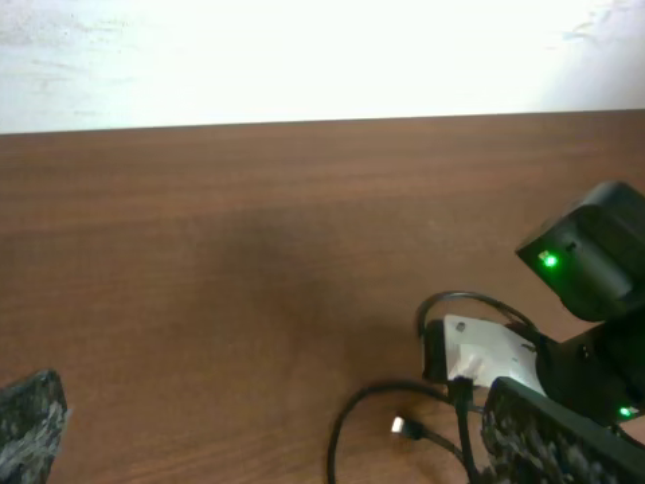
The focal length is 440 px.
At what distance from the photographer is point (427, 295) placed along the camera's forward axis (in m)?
0.487

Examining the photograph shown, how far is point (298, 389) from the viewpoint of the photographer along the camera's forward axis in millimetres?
393

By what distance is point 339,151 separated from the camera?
594 mm

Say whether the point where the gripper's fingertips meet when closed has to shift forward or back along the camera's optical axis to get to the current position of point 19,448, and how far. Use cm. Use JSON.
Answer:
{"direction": "back", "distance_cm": 2.2}

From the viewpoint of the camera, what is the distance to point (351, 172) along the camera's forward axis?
1.889 feet

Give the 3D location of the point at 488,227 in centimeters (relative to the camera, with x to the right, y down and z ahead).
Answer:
(20.7, -1.8, 56.9)

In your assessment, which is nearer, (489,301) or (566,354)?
(566,354)

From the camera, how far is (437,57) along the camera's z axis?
597 millimetres

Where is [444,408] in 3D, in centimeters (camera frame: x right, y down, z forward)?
(11.2, 15.4, 41.4)

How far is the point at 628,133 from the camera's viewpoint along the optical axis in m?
0.774

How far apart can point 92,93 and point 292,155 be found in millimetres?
252

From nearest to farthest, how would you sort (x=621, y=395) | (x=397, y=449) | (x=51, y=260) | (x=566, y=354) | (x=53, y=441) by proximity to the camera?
(x=53, y=441)
(x=621, y=395)
(x=566, y=354)
(x=397, y=449)
(x=51, y=260)

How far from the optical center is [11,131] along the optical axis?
0.490 m

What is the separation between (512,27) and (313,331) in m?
0.481

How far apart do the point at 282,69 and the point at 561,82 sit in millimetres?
456

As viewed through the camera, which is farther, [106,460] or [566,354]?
[106,460]

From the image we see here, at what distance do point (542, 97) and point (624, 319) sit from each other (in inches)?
22.41

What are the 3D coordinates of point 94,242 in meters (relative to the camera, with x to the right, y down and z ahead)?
(-0.237, 0.001, 0.433)

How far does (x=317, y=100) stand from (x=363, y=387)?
38.2 centimetres

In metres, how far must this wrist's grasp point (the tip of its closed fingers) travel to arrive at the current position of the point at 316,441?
0.307

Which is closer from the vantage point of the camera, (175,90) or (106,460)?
(106,460)

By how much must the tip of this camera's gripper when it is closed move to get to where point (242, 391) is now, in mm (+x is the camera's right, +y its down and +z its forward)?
(-61, 98, 285)

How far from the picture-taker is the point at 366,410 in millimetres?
396

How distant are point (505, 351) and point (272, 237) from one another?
26.5cm

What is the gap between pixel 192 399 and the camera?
1.200 ft

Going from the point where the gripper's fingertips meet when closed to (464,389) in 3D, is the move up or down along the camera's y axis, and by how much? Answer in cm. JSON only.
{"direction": "down", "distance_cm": 6.5}

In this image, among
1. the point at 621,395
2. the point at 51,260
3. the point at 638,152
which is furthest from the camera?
the point at 638,152
